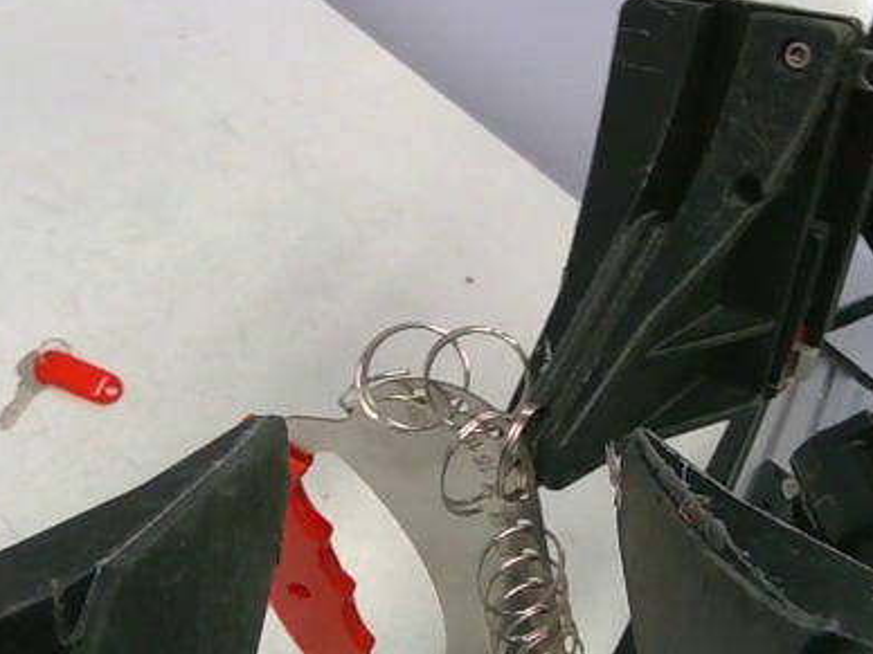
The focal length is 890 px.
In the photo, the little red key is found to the left of the gripper.
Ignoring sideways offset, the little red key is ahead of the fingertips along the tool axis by 208 mm.
